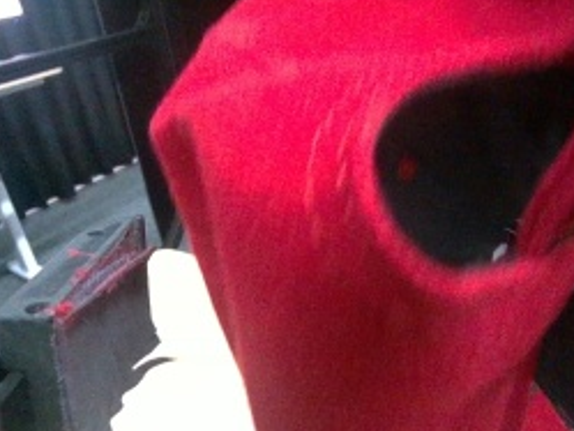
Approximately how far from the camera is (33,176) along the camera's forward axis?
2.253 metres

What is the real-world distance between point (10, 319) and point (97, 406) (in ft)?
0.073

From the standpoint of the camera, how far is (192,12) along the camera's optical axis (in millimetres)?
1411

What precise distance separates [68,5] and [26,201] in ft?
2.916

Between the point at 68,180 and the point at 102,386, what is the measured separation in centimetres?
253.5

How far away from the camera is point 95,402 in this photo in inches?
3.18

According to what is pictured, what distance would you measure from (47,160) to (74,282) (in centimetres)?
246.3

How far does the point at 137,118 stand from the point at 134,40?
232mm

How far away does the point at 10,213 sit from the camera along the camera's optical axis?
1676mm

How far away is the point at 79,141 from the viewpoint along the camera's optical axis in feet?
7.834

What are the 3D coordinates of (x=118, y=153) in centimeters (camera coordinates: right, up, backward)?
(-87.0, 32.0, -258.8)

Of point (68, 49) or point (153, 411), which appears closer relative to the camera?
point (153, 411)

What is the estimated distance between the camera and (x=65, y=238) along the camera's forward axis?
2.063 meters

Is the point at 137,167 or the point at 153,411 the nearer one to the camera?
the point at 153,411

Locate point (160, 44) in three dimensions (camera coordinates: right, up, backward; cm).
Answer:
(-35.0, 47.0, -139.2)

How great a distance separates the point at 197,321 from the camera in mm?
543

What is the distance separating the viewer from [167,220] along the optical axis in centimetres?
164.7

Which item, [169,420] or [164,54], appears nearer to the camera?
[169,420]

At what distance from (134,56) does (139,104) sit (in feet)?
0.450

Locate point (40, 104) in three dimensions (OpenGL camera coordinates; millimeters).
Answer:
(-1087, 487, -2200)

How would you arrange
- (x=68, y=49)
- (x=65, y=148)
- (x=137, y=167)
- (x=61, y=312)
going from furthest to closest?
1. (x=137, y=167)
2. (x=65, y=148)
3. (x=68, y=49)
4. (x=61, y=312)

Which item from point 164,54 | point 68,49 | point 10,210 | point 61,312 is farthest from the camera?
point 10,210

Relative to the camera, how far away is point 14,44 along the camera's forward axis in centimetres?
206.3
